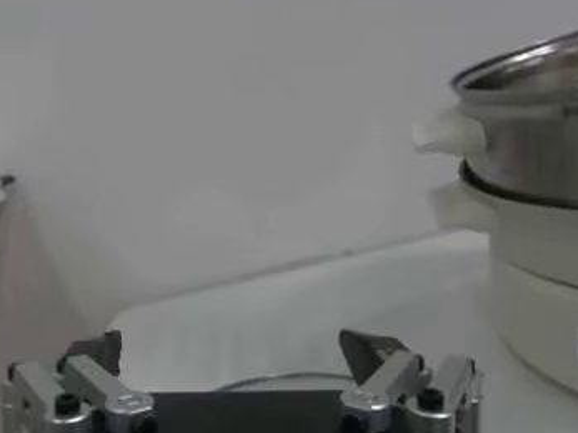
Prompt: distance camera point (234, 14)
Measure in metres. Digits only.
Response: 0.656

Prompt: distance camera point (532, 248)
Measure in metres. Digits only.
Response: 0.393

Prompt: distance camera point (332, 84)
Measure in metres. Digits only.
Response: 0.688

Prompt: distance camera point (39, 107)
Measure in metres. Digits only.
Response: 0.666

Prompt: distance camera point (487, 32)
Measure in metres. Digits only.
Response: 0.685

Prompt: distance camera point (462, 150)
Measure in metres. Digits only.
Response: 0.412

